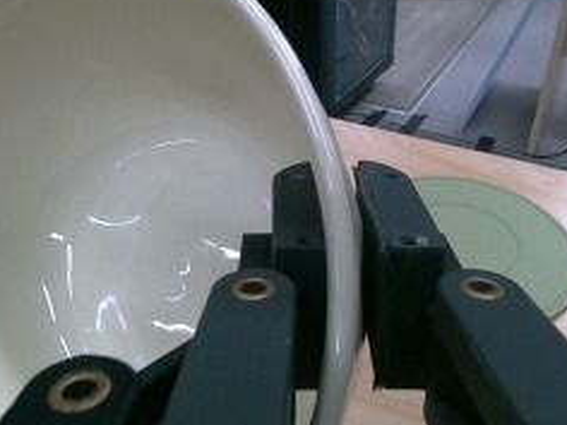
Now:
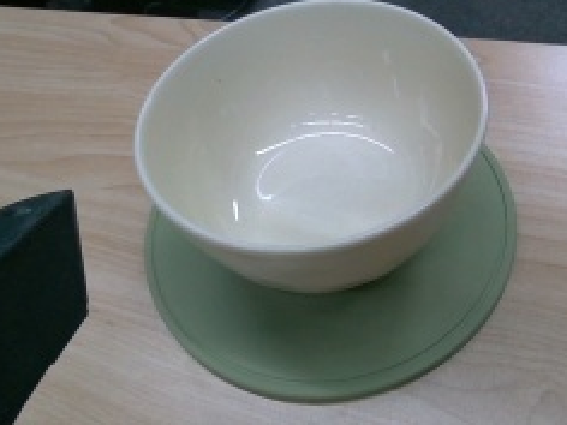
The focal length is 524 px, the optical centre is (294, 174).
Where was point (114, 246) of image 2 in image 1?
hidden
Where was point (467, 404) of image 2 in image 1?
hidden
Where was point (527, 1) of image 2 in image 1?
hidden
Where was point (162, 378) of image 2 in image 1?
hidden
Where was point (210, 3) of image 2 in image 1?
hidden
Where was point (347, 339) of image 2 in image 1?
hidden
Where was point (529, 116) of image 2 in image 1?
out of view
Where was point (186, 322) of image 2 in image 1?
hidden
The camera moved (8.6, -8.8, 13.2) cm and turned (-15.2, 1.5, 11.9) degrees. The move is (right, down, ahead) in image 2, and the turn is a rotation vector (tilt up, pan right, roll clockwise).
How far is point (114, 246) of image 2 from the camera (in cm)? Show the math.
In image 1: hidden, so can't triangulate
Depth by eye ≈ 24.3 cm
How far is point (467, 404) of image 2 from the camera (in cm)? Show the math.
In image 1: hidden, so can't triangulate
Depth by eye ≈ 17.4 cm
